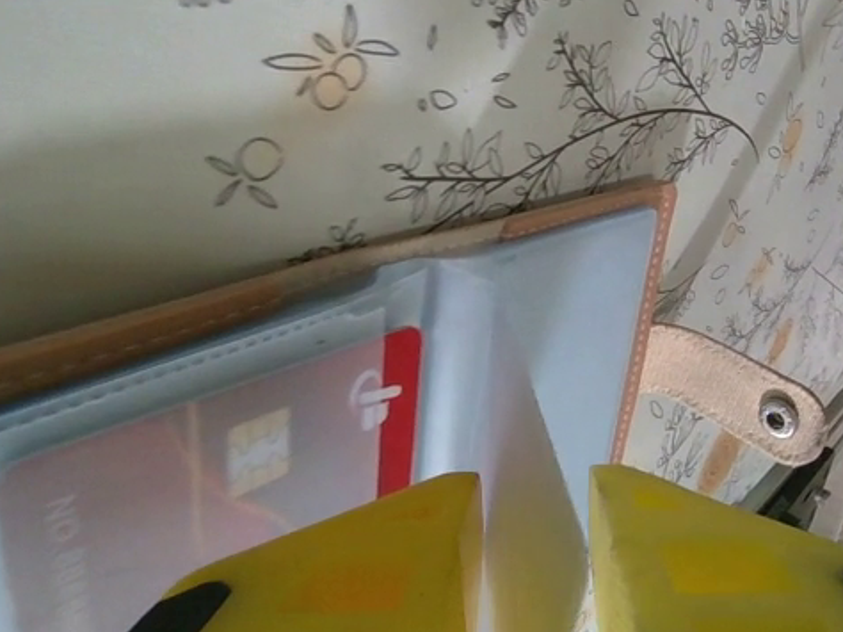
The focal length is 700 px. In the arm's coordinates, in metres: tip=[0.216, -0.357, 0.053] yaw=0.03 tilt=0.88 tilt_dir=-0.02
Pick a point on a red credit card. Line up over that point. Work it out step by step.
Red credit card: pixel (269, 444)
Where the gripper would land: (395, 411)
Error right in the picture ~ -0.021 m
Error up in the picture ~ 0.008 m (as if seen from straight overhead; perspective puts the point's pixel below the landing spot)
Picture right, in the arm's axes = (cos(yaw), sin(yaw)) = (cos(0.03), sin(0.03)) = (1.000, 0.030)
Picture up, in the arm's axes = (-sin(yaw), cos(yaw)) = (-0.030, 1.000)
Move = error right * picture right + error up * picture up = -0.021 * (1.000, 0.030) + 0.008 * (-0.030, 1.000) = (-0.021, 0.007) m
New position = tip + move = (0.216, -0.357) + (-0.021, 0.007) = (0.195, -0.350) m
Distance to move = sqrt((-0.021)**2 + 0.007**2) = 0.022 m
Lined up already (within 0.02 m)? 0.022 >= 0.02, so no
